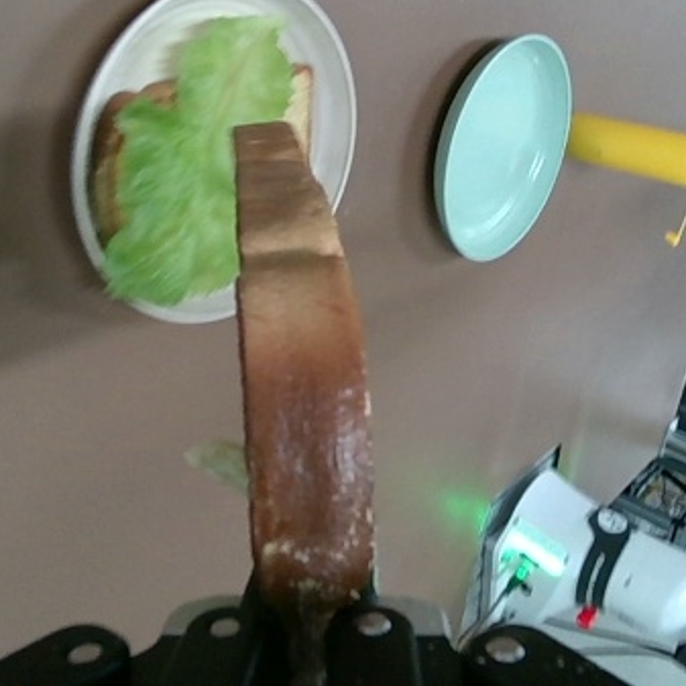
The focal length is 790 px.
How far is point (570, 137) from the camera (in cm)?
82.9
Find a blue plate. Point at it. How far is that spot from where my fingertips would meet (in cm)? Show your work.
Where the fingertips would meet: at (317, 563), depth ≈ 16.4 cm
Blue plate: at (503, 139), depth ≈ 73.4 cm
Ahead = object depth - fingertip depth = 73.4 - 16.4 = 57.0 cm
Right of the fingertips ≈ 13.7 cm
Down from the fingertips ≈ -17.9 cm
Total distance = √(ahead² + right² + down²) = √(57.0² + 13.7² + (-17.9)²) = 61.3 cm
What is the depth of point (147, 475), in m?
0.518
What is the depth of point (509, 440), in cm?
99.9
